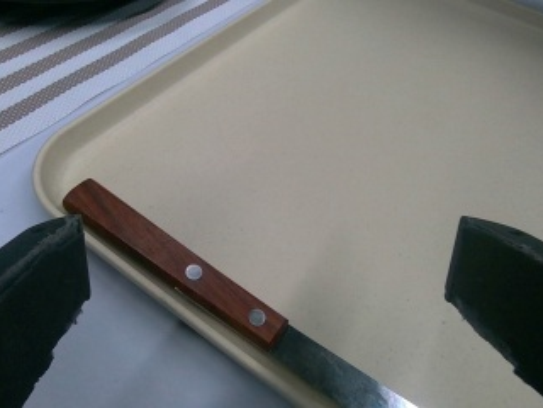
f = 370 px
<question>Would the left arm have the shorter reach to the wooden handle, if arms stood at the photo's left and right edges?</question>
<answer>yes</answer>
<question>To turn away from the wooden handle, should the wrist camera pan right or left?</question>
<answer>right</answer>
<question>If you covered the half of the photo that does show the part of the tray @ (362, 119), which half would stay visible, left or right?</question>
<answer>left</answer>
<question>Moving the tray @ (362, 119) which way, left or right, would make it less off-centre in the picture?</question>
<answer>left</answer>
